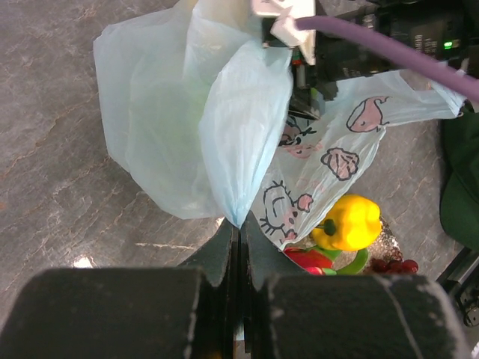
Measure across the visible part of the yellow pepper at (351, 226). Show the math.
Physical size: about 7.9 cm
Opposite edges: (332, 249), (372, 202)
Size in the image = sqrt((372 - 332)^2 + (249 - 202)^2) = 62 px
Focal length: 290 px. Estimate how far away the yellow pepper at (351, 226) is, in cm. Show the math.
Distance = focal length * physical size / size in the image = 290 * 7.9 / 62 = 37.0 cm
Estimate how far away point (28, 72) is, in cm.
29.6
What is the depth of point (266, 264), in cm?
8.4
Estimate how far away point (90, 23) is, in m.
0.322
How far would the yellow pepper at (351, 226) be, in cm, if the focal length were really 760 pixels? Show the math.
Distance = focal length * physical size / size in the image = 760 * 7.9 / 62 = 96.8 cm
